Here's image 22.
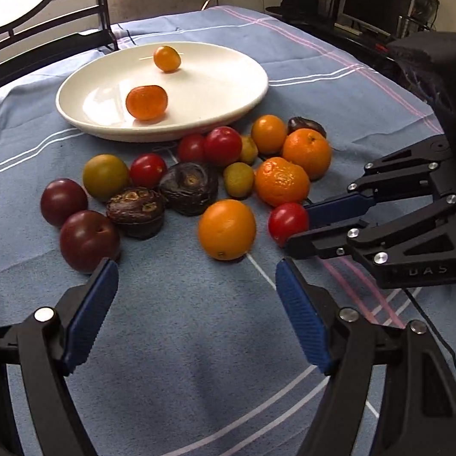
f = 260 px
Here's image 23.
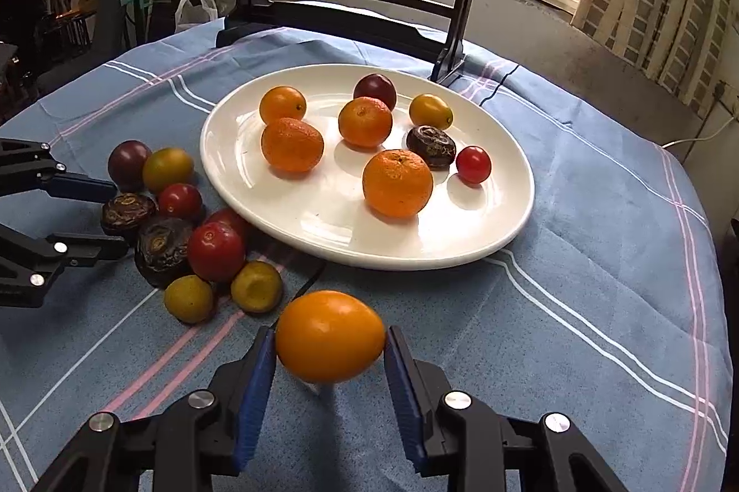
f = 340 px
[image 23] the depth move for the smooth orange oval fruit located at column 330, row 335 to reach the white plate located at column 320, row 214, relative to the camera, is farther
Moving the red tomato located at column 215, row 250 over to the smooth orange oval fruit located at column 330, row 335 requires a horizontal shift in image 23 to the right.
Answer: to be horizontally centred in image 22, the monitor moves left.
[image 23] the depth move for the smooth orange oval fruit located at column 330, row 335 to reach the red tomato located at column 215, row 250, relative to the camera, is farther
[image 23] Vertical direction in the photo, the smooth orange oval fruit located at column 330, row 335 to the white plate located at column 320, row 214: up.
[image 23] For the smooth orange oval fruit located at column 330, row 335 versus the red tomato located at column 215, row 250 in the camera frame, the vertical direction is down.
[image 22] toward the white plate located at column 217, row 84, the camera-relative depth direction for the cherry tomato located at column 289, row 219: farther
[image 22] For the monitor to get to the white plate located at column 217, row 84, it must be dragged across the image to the left.
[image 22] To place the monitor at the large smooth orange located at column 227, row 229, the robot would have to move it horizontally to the left in the image.
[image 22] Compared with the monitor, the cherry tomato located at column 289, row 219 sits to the left in the photo.
